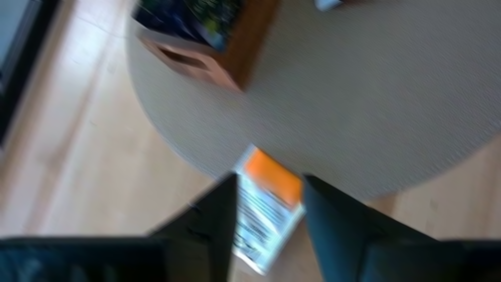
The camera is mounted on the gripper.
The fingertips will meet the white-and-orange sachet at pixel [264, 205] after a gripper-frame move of 0.0 centimeters left, 6.2 centimeters down and 7.9 centimeters forward.
